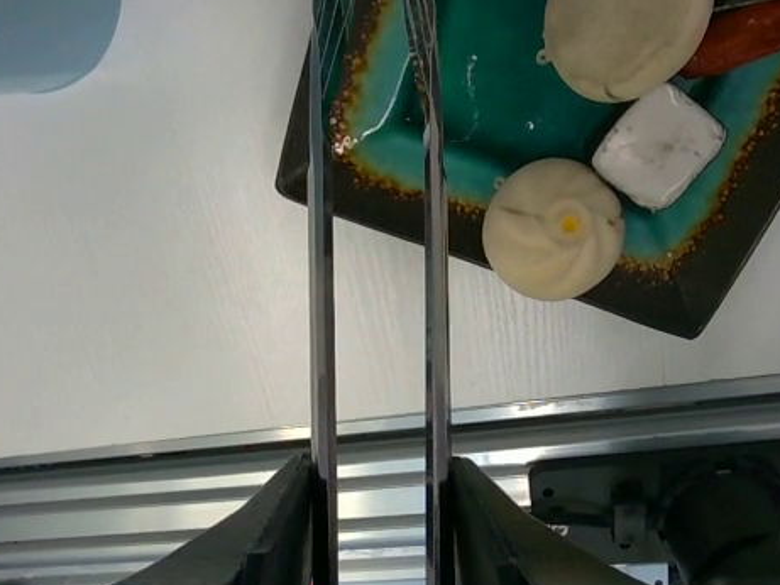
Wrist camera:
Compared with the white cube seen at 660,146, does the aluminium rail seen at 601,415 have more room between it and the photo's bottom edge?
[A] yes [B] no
[B]

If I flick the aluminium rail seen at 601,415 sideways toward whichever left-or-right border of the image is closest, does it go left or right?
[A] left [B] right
[B]

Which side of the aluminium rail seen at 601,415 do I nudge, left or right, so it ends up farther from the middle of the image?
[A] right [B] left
[B]

